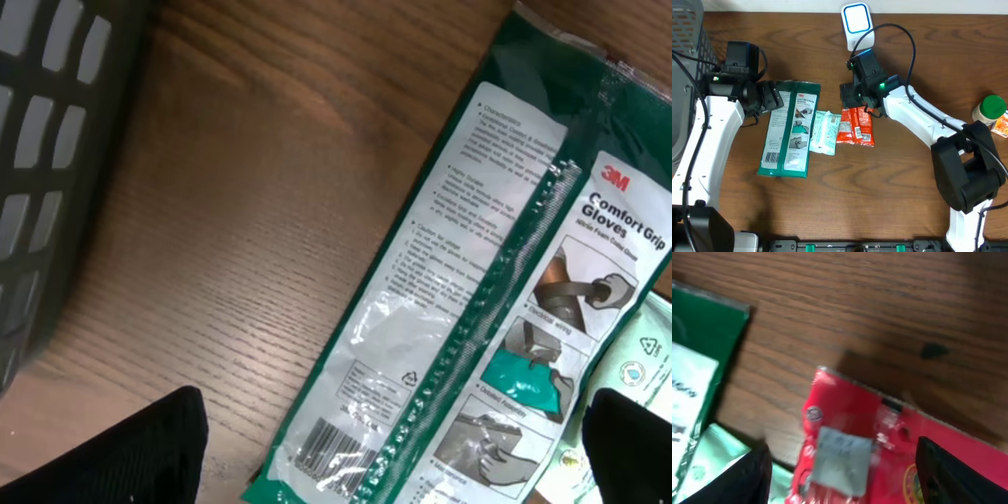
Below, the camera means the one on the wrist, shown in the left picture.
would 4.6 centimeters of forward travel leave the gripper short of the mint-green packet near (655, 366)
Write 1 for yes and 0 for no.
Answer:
1
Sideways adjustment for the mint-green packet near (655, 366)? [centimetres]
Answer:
13.7 right
